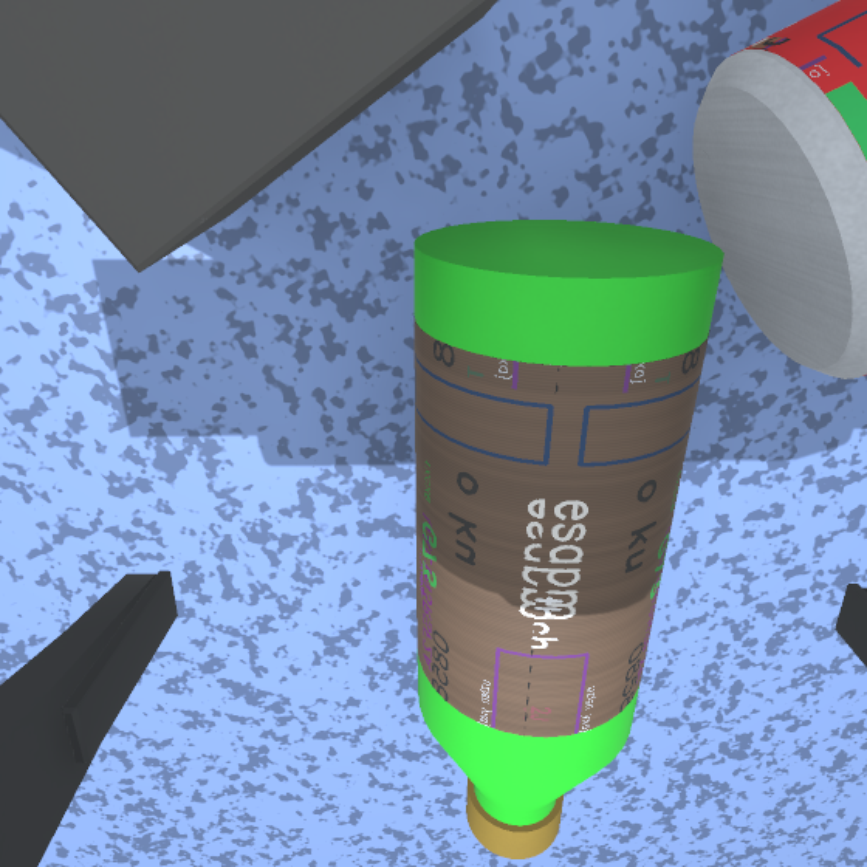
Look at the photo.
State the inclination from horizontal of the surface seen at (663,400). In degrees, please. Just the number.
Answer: 30
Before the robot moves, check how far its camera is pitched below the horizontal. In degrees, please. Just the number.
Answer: 63
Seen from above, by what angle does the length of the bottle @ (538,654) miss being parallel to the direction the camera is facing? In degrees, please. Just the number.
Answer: 4
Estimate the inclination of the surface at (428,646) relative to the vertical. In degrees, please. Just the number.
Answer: 21
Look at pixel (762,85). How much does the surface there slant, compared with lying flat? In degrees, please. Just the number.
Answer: 75
